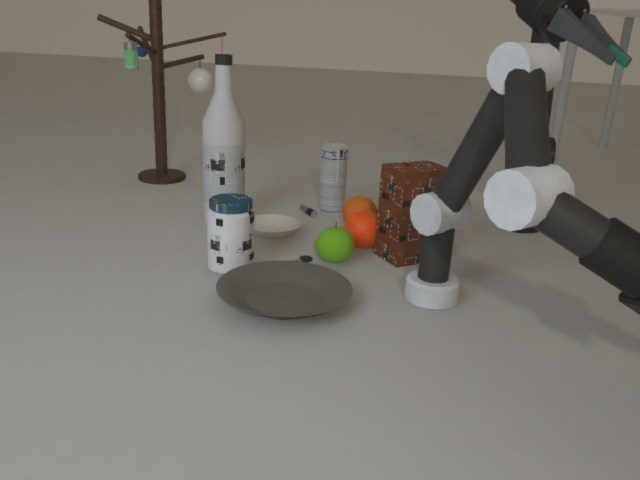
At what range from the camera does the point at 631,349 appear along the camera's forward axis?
0.74 meters

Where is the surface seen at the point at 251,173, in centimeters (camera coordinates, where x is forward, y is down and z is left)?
(149.7, -16.6, 17.1)

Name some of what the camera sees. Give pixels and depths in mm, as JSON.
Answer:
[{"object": "jar", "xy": [230, 232], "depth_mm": 859}, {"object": "ball", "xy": [200, 80], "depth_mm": 1378}]

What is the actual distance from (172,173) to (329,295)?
71.6 cm

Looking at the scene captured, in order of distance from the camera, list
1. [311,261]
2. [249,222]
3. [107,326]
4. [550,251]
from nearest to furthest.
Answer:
1. [107,326]
2. [249,222]
3. [311,261]
4. [550,251]

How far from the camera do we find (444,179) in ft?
2.50

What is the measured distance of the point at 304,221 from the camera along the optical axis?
115.5 cm

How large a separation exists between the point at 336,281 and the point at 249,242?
0.467 ft

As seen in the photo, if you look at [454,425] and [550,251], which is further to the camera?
[550,251]

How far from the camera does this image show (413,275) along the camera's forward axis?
0.84 m

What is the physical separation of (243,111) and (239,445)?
83.39 inches

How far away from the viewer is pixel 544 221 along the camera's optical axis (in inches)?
21.18

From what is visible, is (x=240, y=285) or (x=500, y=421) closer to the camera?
(x=500, y=421)

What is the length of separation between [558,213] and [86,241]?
0.76m

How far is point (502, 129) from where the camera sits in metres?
0.69

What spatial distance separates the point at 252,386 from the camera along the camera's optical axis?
62.5 cm

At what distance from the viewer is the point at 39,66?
4.04m

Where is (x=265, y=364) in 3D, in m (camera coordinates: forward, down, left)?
(0.666, 0.138, 0.060)
